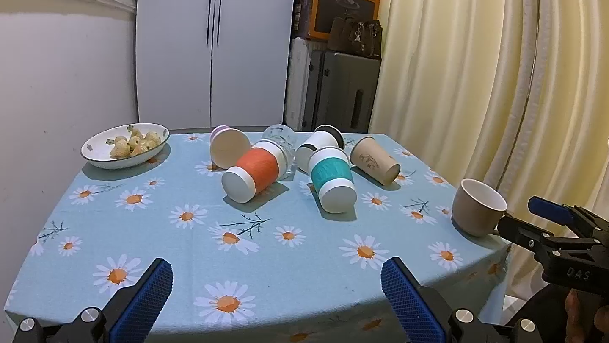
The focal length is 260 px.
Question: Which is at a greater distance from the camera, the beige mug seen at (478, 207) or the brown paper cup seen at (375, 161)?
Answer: The brown paper cup, by depth.

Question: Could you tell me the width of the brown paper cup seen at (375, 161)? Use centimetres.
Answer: I'd put it at 6.0 centimetres.

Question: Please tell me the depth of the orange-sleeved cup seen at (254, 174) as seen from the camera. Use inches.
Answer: Close to 14.7 inches.

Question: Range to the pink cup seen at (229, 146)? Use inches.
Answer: Maybe 18.1 inches.

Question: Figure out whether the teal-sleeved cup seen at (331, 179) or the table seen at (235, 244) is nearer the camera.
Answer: Going with the table.

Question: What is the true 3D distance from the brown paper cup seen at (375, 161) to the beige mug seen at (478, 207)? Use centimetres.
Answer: My estimate is 21.3 centimetres.

